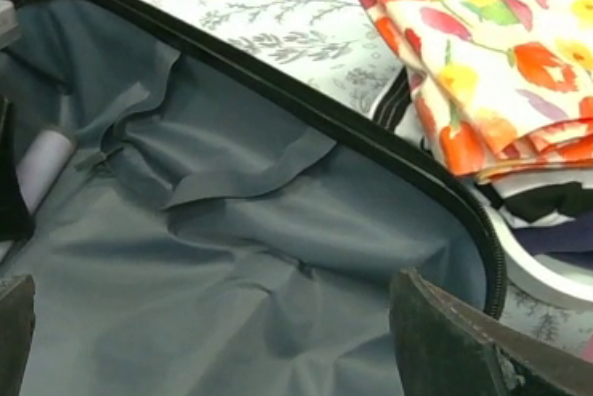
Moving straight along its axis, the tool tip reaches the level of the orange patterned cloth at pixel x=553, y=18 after 22.5cm.
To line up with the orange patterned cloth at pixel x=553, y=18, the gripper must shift right.
